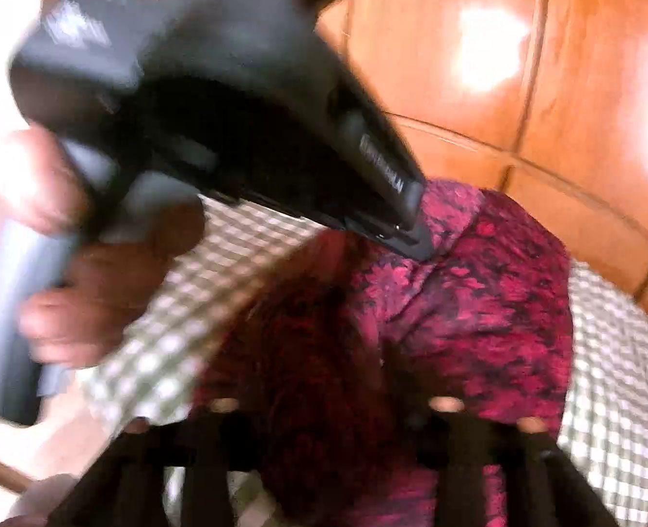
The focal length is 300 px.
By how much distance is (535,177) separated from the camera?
17.29 inches

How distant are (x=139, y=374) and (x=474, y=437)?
0.969 ft

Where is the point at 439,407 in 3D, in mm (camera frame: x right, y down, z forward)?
(34, 42, 75)

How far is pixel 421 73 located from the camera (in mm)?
489

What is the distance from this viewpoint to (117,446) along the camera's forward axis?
0.056m

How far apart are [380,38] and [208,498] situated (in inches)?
27.98

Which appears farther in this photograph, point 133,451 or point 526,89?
point 526,89

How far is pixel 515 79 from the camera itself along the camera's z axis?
0.380 meters

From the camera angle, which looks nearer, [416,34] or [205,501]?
[205,501]

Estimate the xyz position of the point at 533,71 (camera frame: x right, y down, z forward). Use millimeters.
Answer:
(371, -349, 348)

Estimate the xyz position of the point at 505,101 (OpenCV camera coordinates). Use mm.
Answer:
(332, -303, 413)

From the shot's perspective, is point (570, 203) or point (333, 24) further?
point (333, 24)

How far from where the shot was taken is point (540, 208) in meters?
0.457

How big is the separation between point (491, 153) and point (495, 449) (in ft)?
1.855

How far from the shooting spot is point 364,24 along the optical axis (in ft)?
1.627

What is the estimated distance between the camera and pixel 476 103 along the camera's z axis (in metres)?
0.452

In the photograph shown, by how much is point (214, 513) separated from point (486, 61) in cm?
64.4

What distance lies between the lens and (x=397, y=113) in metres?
0.563

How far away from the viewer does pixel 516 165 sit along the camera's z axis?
45.6 cm

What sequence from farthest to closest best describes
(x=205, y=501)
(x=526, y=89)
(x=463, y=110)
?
(x=463, y=110) → (x=526, y=89) → (x=205, y=501)

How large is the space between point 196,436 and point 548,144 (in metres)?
0.613

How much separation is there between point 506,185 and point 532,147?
0.097m

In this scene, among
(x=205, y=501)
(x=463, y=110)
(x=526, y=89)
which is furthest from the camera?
(x=463, y=110)
